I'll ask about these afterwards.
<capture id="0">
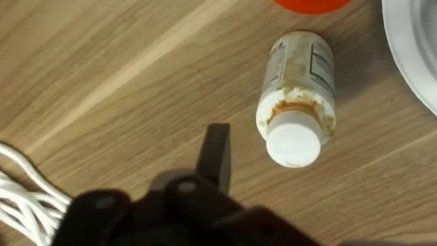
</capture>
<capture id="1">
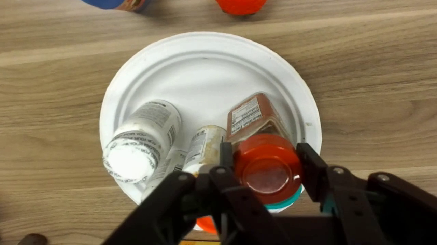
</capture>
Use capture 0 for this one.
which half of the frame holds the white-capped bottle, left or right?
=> Right.
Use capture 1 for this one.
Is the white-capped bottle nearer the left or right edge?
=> Left.
